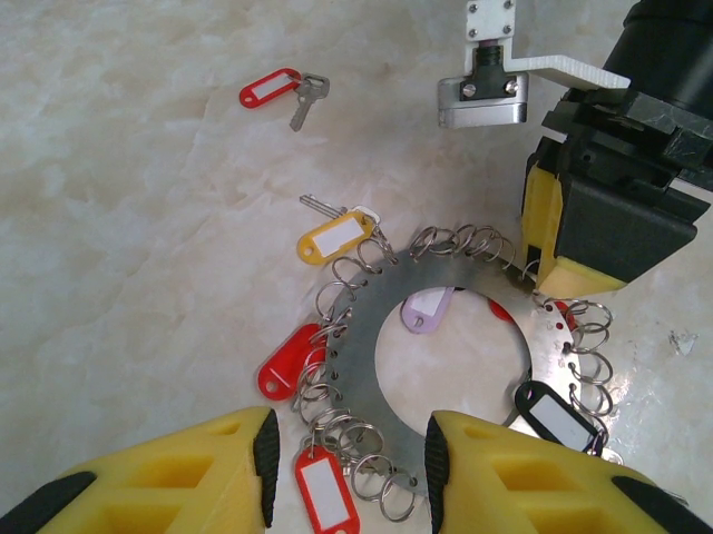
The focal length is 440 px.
**Question:** Moving your eyes upward from the bottom of the picture, which do you hit first: the yellow tag at (325, 244) or the red oblong tag at (279, 375)?
**Answer:** The red oblong tag.

**Question:** Moving your eyes downward from the top of the picture, which do you hit first: the yellow tag at (325, 244) or the red oblong tag at (279, 375)?
**Answer:** The yellow tag.

